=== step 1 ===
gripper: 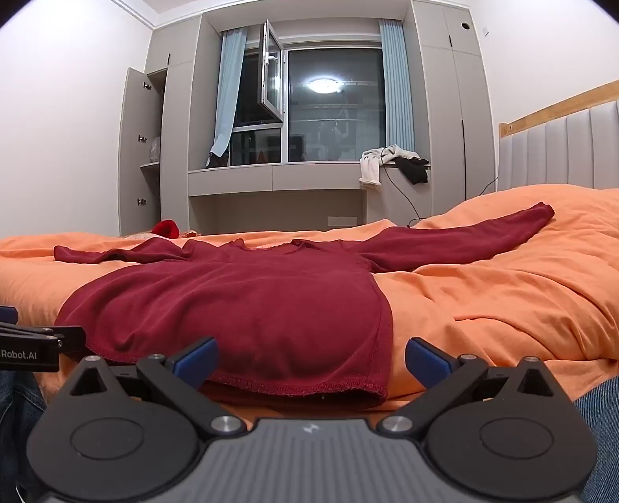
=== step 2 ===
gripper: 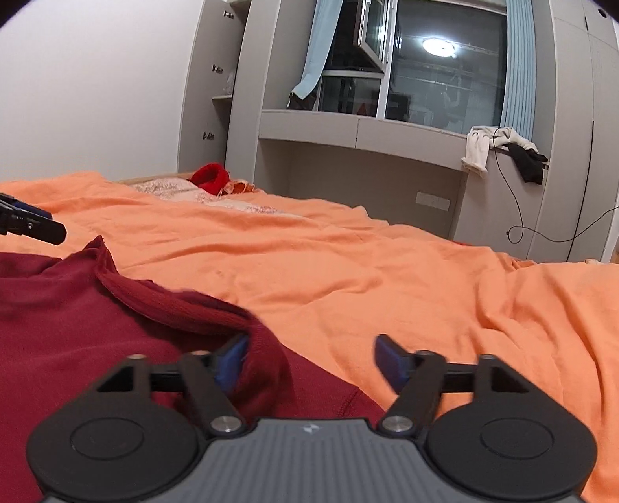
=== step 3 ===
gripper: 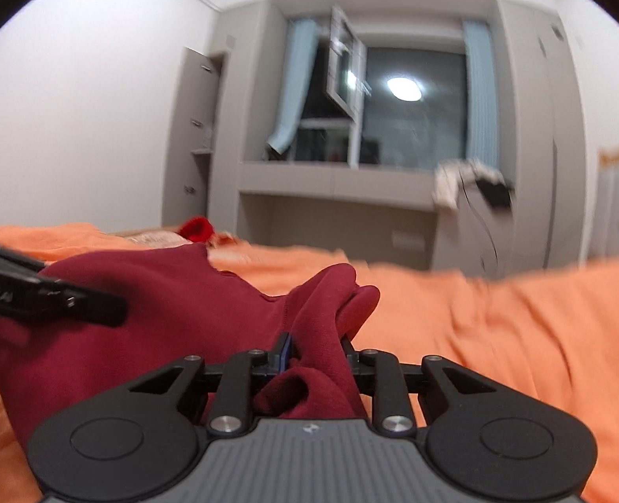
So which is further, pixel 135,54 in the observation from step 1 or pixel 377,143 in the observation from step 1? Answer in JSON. {"result": "pixel 377,143 in the observation from step 1"}
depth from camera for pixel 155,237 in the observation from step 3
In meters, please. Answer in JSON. {"result_m": 1.03}
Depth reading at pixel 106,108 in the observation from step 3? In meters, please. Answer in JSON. {"result_m": 1.41}
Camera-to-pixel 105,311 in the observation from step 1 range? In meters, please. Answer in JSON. {"result_m": 0.28}
